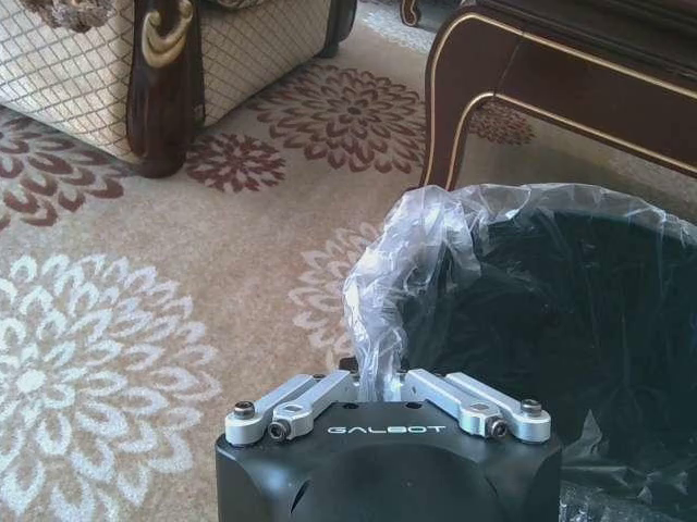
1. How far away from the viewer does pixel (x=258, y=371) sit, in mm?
It's about 613 mm away.
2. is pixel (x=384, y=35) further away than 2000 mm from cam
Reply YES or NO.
NO
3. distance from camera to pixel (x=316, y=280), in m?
Its depth is about 0.753 m.
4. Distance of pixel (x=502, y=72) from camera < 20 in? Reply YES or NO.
NO
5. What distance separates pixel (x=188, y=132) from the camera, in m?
Roughly 0.833 m.
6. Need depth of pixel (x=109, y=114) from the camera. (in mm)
Around 693 mm.
